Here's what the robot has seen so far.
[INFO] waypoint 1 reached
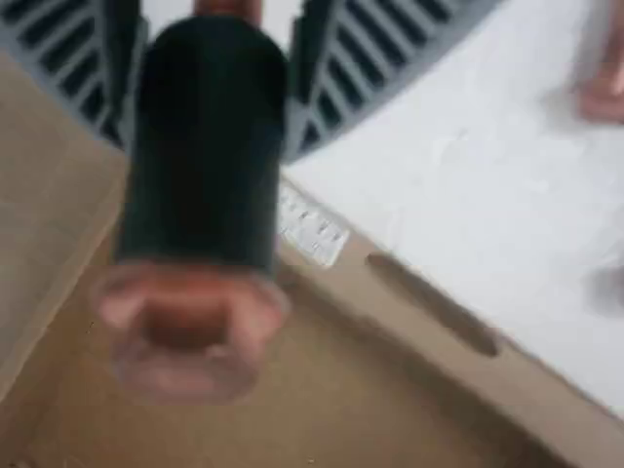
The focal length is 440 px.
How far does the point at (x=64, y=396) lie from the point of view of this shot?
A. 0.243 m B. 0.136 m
A
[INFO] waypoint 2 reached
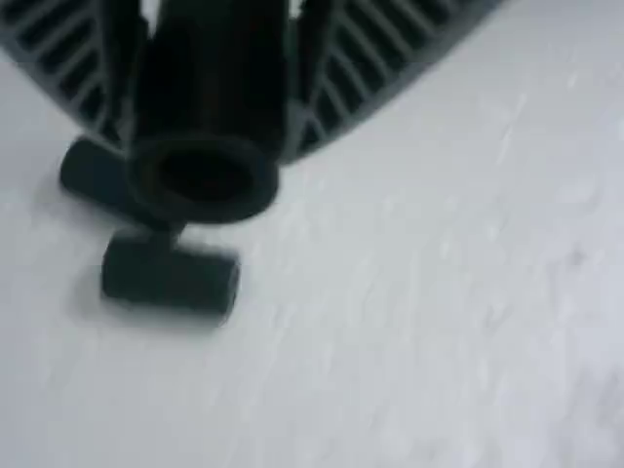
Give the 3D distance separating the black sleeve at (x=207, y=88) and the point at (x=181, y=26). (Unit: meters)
0.013 m.
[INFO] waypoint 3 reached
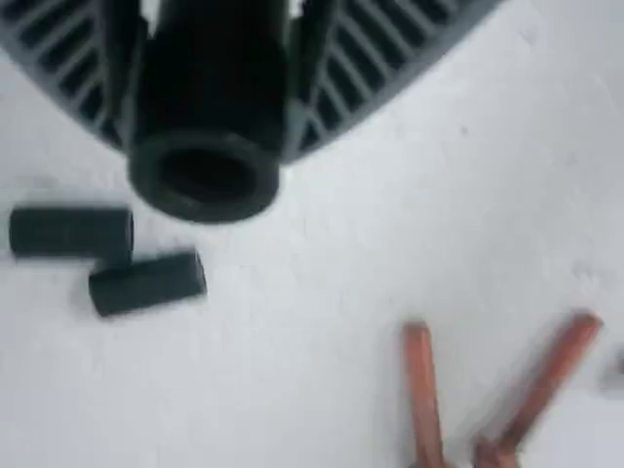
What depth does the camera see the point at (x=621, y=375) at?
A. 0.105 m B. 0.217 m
B
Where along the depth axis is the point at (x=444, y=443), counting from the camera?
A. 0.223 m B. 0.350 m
A
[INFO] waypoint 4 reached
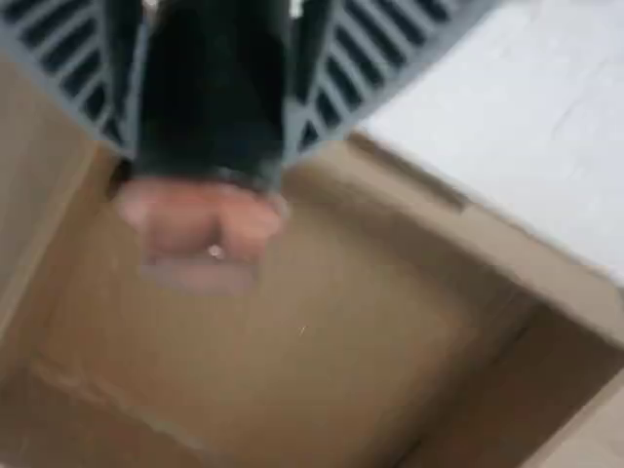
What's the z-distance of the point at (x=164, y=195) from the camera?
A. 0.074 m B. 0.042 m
A
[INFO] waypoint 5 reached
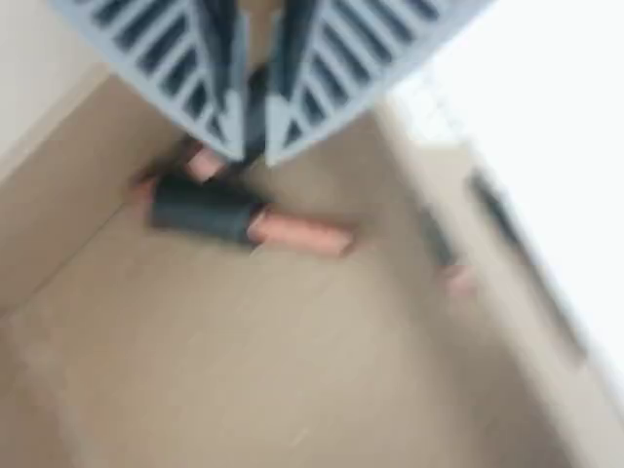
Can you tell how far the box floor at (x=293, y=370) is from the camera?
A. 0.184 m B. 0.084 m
A
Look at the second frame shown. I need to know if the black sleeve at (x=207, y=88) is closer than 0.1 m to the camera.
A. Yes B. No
A
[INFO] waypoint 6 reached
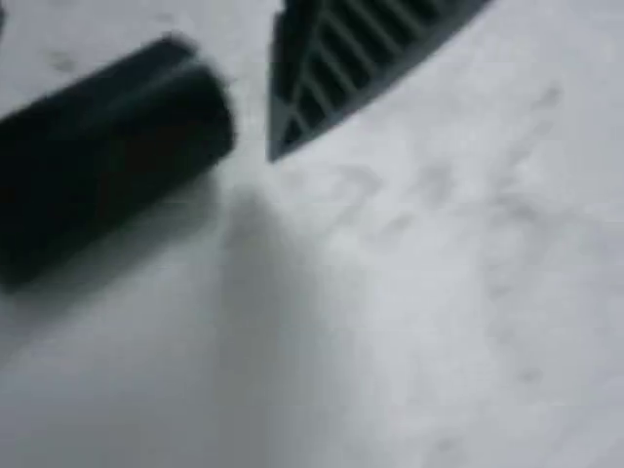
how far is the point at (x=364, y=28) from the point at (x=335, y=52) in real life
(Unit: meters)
0.007 m.
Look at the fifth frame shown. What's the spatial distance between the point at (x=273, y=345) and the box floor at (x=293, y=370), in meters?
0.013 m.
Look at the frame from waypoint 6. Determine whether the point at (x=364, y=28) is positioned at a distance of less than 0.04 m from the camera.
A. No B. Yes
A
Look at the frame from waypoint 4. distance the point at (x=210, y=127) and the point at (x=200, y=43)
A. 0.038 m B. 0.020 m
B
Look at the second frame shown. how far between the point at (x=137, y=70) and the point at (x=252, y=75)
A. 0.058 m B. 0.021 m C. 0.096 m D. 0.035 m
B
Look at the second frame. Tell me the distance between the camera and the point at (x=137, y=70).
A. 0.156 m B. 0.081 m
B
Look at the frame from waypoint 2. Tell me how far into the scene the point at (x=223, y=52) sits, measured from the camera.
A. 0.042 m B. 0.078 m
B
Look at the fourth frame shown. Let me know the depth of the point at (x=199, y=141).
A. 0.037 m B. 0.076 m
B
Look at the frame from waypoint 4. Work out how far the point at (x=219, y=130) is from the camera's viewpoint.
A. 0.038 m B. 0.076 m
B
